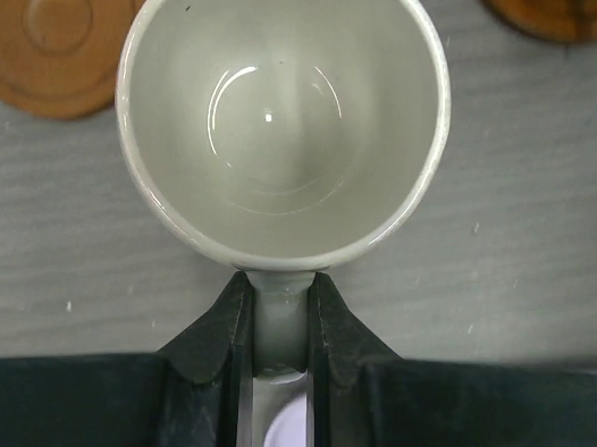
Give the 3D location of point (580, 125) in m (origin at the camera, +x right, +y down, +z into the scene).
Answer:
(0.144, -0.050, 0.231)

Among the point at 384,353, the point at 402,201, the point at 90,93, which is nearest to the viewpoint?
the point at 384,353

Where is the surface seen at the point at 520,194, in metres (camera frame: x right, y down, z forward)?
(0.115, -0.015, 0.232)

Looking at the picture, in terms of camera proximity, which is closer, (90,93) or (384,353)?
(384,353)

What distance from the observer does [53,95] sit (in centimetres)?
23.1

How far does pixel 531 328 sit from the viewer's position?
0.765 feet

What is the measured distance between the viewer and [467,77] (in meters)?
0.23

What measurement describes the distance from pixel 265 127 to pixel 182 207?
0.155ft

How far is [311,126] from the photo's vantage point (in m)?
0.14

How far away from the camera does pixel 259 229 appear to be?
12.3cm

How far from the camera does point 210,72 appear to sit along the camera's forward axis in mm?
131

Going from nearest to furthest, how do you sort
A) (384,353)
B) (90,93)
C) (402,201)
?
1. (384,353)
2. (402,201)
3. (90,93)

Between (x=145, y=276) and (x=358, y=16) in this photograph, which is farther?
(x=145, y=276)

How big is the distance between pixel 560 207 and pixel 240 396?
0.21m

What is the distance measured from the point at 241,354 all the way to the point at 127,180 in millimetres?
185

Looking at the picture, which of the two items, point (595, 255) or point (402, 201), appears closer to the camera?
point (402, 201)

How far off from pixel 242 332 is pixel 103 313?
7.09 inches

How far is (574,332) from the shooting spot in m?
0.23

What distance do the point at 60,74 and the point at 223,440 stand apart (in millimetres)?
234

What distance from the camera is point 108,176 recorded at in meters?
0.24

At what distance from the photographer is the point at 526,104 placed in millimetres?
232

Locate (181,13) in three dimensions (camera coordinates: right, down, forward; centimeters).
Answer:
(-2.9, -5.1, 10.8)

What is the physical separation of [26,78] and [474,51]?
0.24 meters
